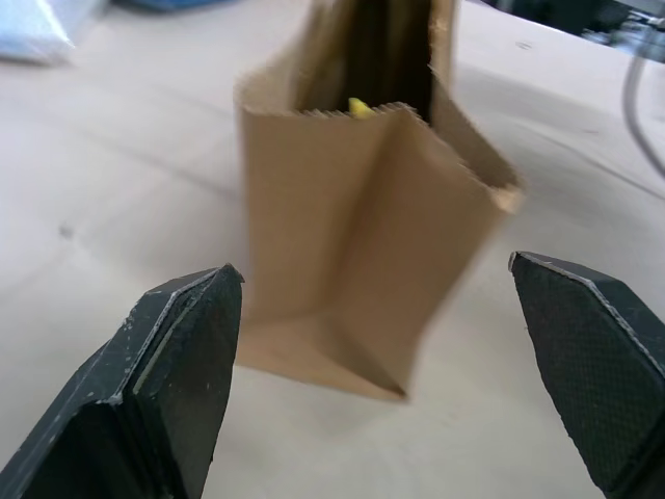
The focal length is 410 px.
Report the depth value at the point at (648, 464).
Around 6.1 cm
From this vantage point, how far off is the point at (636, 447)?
Around 6.0 cm
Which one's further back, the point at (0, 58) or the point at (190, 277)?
The point at (0, 58)
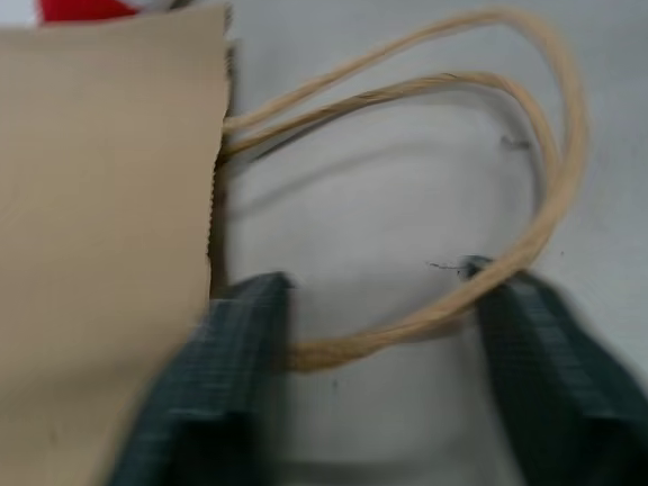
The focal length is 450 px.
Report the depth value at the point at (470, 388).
Around 8.9 cm
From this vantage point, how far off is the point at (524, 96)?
Around 11.4 cm
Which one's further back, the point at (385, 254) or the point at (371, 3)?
The point at (371, 3)
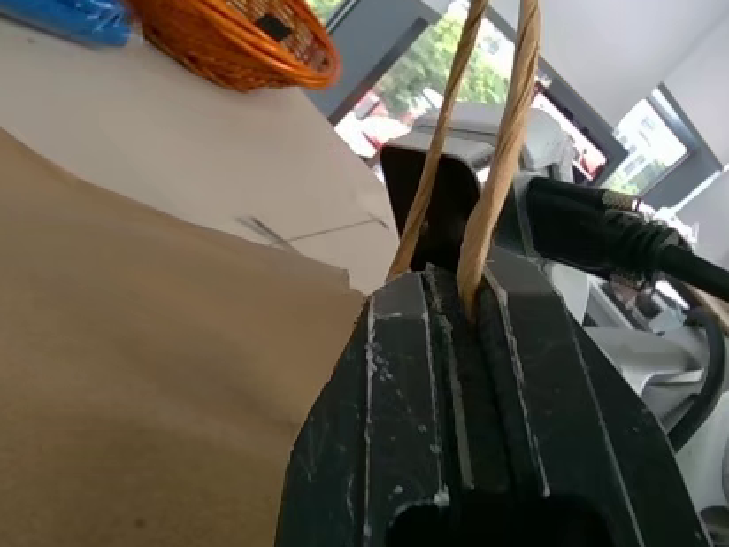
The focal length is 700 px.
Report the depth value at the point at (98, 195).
Around 30.9 cm
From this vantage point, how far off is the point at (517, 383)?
Around 6.4 cm
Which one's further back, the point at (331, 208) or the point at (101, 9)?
The point at (331, 208)
